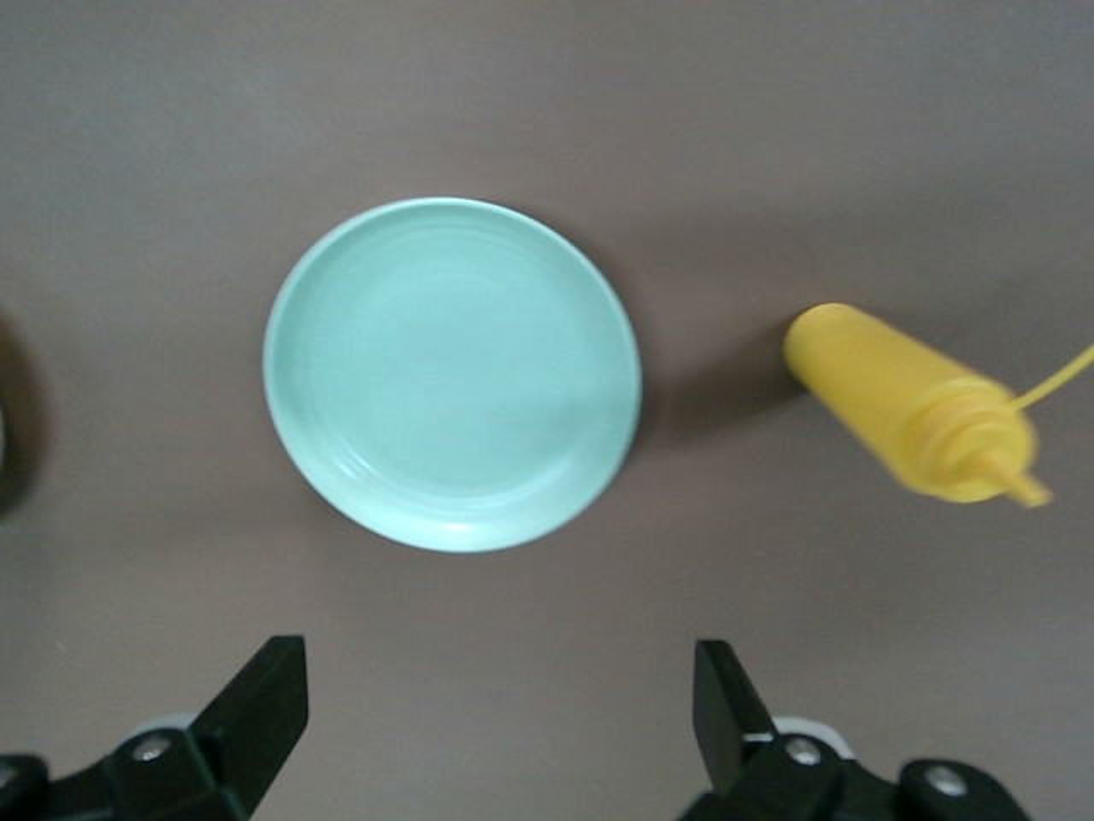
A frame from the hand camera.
where is the yellow squeeze bottle relative to the camera? answer as x, y, z in centimetres, using x right, y up, z backward. Answer: (13.4, 0.0, -24.8)
